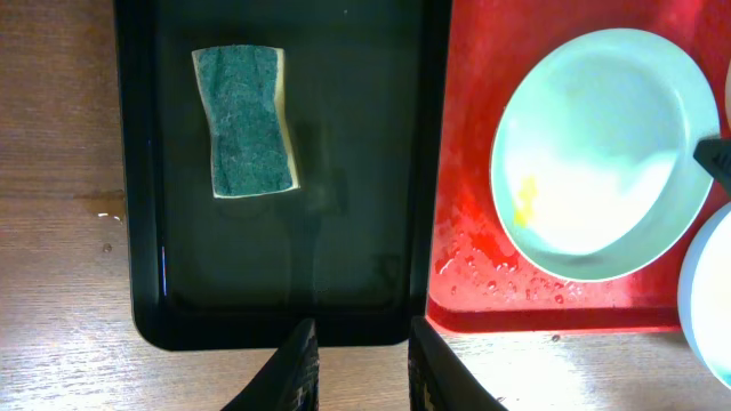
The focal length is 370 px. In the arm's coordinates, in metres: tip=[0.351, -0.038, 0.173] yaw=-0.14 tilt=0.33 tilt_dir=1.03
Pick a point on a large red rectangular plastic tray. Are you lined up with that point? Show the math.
Large red rectangular plastic tray: at (480, 268)
Spot straight below the gripper: (332, 214)
Offset right in the picture ≈ 0.119 m
Offset up in the picture ≈ -0.046 m
Picture right, in the arm's axes = (cos(yaw), sin(yaw)) = (cos(-0.14), sin(-0.14)) = (0.990, -0.140)
Picture up, in the arm's axes = (-sin(yaw), cos(yaw)) = (0.140, 0.990)
Move = offset right × picture right + offset up × picture up = 0.119 × (0.990, -0.140) + (-0.046) × (0.140, 0.990) = (0.111, -0.062) m
New position = tip + move = (0.351, -0.038) + (0.111, -0.062) = (0.462, -0.100) m
Length of the move = √(0.111² + (-0.062)²) = 0.127 m
Lined up (within 0.02 m)? 0.127 ≥ 0.02, so no
